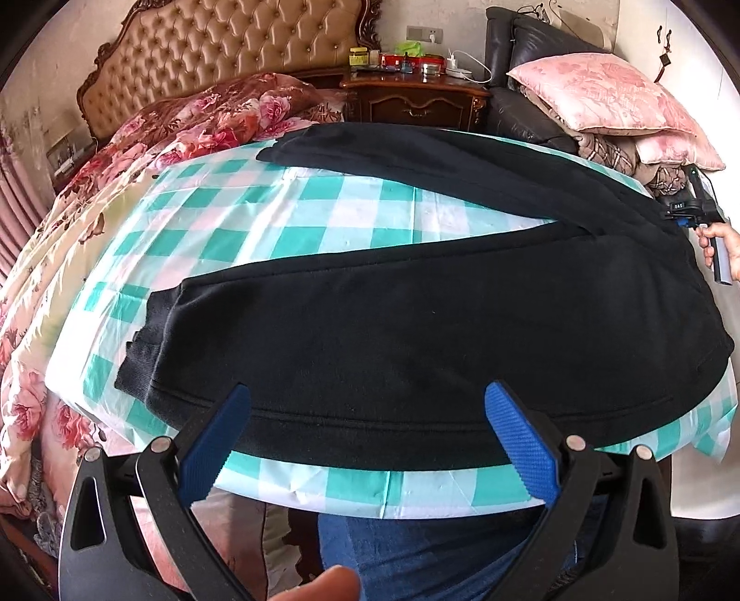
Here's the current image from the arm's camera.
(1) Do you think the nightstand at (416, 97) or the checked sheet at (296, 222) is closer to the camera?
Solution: the checked sheet
